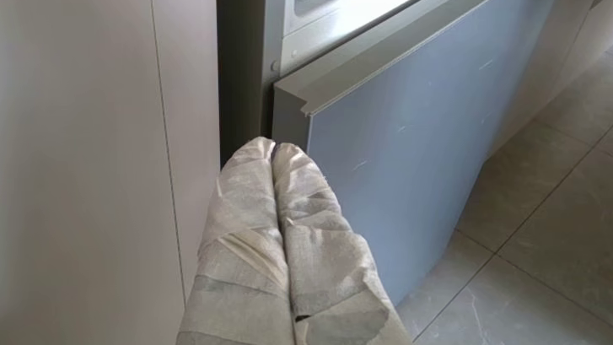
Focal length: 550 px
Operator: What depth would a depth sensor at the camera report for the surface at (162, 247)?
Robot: 58.4 cm.
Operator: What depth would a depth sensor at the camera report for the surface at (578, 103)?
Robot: 190.5 cm.
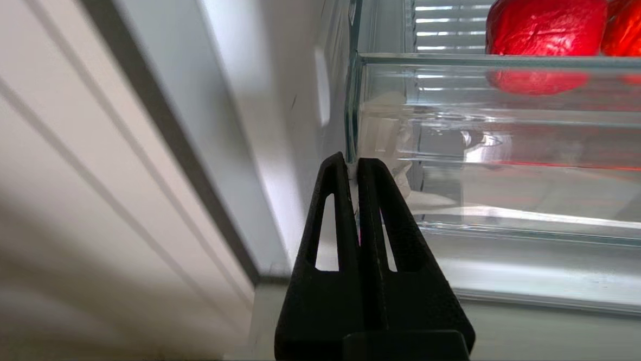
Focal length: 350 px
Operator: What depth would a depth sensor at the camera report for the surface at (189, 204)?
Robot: 25.1 cm.
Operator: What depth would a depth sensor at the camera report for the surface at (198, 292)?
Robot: 41.3 cm.
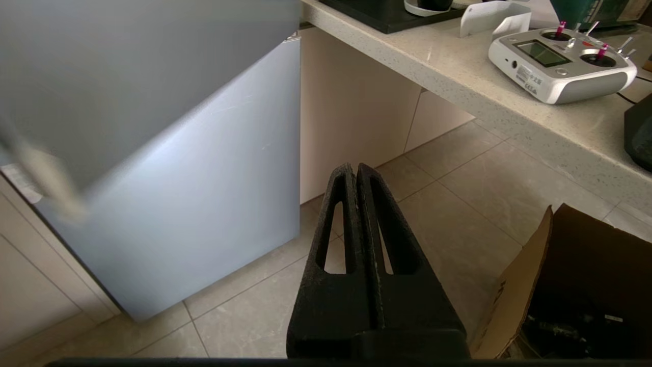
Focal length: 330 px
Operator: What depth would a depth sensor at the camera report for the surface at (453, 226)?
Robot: 136.2 cm.
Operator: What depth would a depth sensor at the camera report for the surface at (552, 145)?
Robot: 45.5 cm.
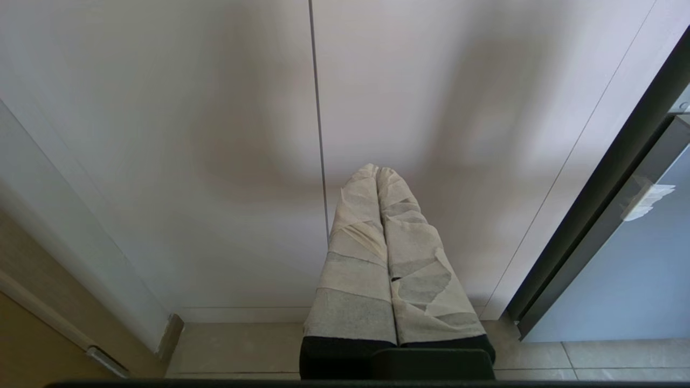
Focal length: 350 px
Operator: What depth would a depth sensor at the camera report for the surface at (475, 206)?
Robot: 73.8 cm.
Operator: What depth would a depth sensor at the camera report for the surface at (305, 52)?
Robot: 50.2 cm.
